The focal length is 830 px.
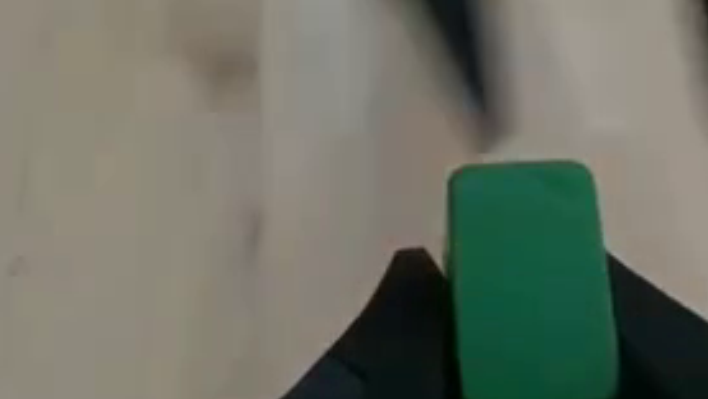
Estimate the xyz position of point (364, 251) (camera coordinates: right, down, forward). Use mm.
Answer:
(5, 19, 316)

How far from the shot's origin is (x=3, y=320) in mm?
299

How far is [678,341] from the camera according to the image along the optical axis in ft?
0.257

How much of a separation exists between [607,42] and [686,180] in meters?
0.084

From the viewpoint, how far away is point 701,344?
7.8 cm

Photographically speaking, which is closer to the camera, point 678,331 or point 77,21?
point 678,331

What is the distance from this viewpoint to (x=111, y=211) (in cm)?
32.6

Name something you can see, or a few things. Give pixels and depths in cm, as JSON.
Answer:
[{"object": "long green block", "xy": [527, 280], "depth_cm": 7.8}]

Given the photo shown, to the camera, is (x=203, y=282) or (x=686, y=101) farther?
(x=686, y=101)

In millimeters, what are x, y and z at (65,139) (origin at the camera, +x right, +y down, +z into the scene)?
(-116, -25, 346)

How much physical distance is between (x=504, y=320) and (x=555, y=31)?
1.093 feet

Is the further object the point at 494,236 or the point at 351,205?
the point at 351,205

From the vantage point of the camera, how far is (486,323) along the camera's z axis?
0.254 feet

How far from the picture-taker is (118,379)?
0.287m

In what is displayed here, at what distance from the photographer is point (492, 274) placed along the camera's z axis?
3.09 inches

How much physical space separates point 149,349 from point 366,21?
182mm

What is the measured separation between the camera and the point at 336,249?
317 mm

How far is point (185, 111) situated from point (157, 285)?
0.083 meters
